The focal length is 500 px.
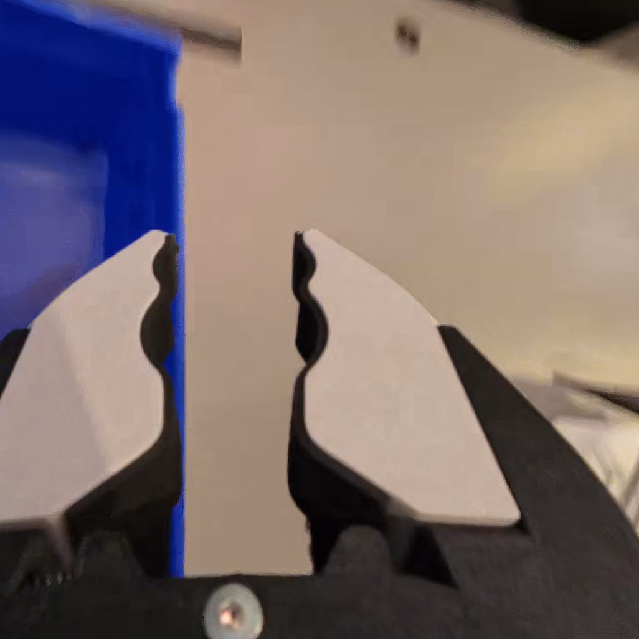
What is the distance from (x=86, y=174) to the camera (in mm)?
279

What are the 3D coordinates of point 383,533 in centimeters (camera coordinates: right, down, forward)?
(0.7, 2.7, 7.0)

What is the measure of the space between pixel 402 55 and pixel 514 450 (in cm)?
52.5

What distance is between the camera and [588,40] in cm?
110.1

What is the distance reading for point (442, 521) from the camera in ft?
0.227

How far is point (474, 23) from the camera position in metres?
0.597

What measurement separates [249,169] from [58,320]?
285mm

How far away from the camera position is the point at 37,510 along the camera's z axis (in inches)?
2.43

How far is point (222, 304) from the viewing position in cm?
32.6

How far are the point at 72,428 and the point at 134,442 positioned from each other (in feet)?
0.033

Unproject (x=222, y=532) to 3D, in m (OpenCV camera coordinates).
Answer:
(-0.061, 0.124, 0.306)

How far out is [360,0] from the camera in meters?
0.485

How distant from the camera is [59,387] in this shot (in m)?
0.077

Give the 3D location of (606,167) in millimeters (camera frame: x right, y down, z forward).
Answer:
(360, -203, 698)

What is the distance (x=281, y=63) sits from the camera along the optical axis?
1.265 ft
